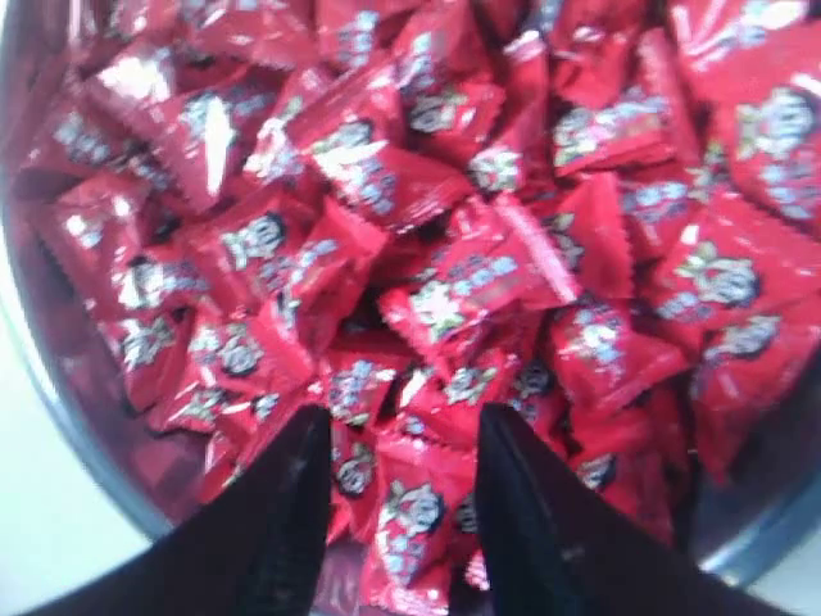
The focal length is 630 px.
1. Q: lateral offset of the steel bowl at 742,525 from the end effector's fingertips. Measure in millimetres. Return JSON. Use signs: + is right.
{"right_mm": 68}
